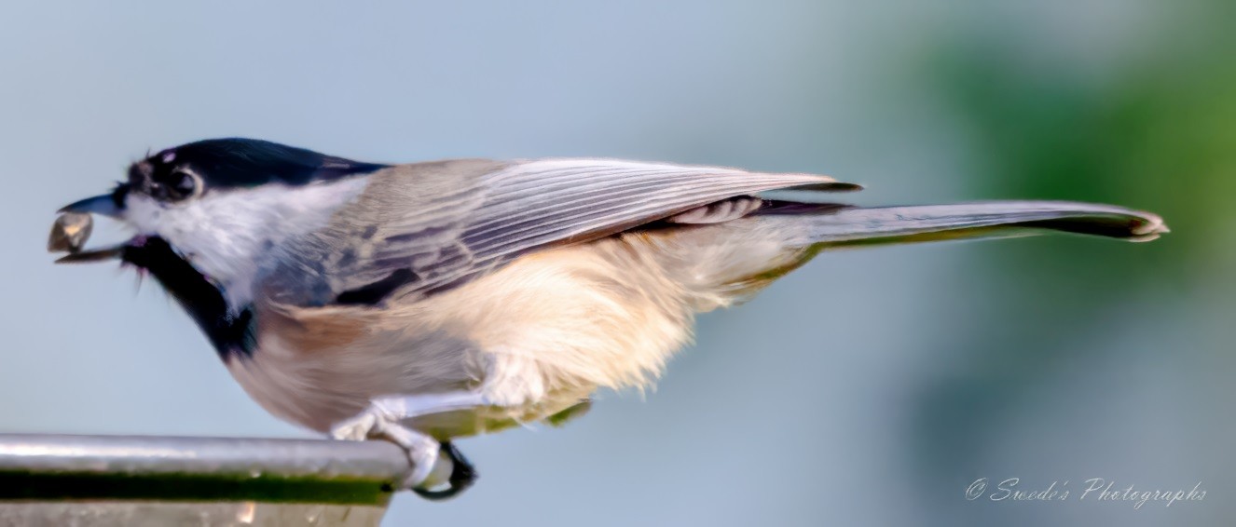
how long is the thing, the chickadee located at <486, 277>
Answer in m. Roughly is fine.
Physically, the chickadee located at <486, 277> is about 0.12 m in length.

Can I get the width of the chickadee located at <486, 277>? Answer in m. Roughly is fine.
The breadth of the chickadee located at <486, 277> is about 0.03 m.

Give the depth of the chickadee located at <486, 277> relative to the camera. Answer in m. Roughly is fine.
The camera's distance to the chickadee located at <486, 277> comes out to 0.21 m.

